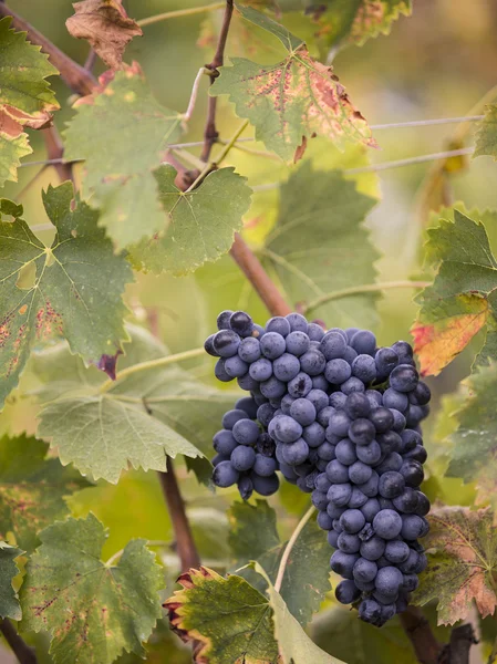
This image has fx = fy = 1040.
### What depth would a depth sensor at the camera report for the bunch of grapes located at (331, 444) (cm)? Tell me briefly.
About 51.5 cm from the camera.

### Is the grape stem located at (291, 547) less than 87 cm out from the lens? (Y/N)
Y

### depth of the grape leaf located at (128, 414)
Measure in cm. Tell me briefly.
About 59.6 cm from the camera.

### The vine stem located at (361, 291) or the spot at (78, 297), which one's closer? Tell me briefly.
Closer: the spot at (78, 297)

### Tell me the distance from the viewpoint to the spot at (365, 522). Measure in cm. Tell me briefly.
Roughly 51.0 cm.

